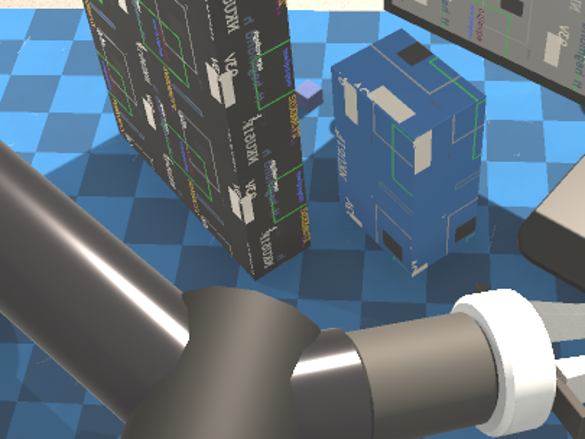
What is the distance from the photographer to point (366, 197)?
33.07 inches

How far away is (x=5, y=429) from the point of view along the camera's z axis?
78.8 cm

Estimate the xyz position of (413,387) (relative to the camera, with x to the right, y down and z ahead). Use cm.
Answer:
(6.4, 8.9, 57.2)

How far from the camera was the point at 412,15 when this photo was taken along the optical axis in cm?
87.8

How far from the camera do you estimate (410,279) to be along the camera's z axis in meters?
0.844

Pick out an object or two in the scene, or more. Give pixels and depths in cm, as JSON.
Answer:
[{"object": "block", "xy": [308, 96], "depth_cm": 95.6}, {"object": "box", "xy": [408, 149], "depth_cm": 73.8}]

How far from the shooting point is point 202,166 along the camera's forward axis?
0.813 meters

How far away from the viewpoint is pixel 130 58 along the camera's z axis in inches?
32.47

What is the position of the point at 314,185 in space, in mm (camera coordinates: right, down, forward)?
(18, -29, 913)

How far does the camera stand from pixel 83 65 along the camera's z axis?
1.031 metres

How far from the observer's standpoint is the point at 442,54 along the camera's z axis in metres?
1.005
